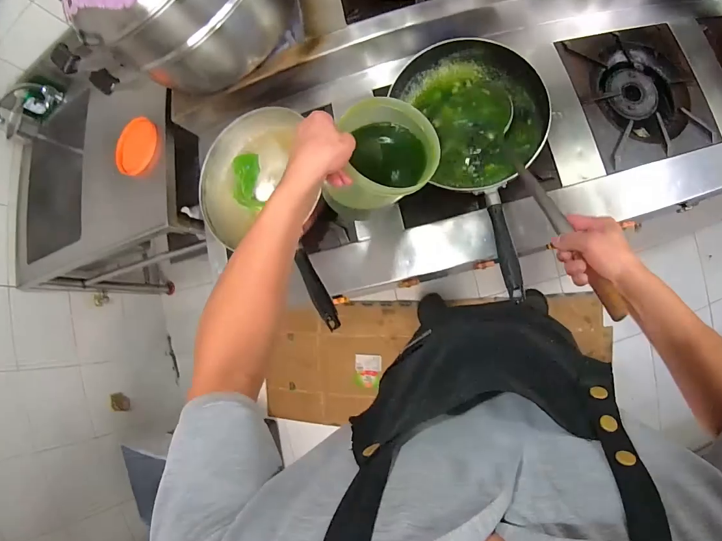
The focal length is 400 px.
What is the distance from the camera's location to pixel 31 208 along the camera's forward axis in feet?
3.27

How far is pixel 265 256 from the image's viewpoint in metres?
0.39

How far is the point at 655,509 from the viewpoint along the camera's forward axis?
6.15 inches

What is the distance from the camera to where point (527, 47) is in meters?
0.67

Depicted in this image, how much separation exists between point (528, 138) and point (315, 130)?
40.2 cm

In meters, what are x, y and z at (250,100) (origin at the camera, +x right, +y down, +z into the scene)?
(-0.273, -0.401, 0.885)

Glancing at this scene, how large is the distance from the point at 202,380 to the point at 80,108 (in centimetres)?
110.4

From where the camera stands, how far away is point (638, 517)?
15.6 cm

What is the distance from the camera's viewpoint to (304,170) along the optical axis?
406 millimetres

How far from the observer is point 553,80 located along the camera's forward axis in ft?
2.14

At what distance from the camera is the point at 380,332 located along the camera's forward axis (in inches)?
59.82

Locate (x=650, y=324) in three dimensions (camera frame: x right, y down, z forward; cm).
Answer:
(30.6, 7.0, 34.9)

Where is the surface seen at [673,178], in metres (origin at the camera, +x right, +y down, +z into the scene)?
(0.601, -0.157, 0.589)

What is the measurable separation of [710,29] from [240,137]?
109.9cm

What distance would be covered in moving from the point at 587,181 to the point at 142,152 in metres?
0.96

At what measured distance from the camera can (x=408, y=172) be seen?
63.0cm

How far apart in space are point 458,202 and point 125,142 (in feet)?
2.64
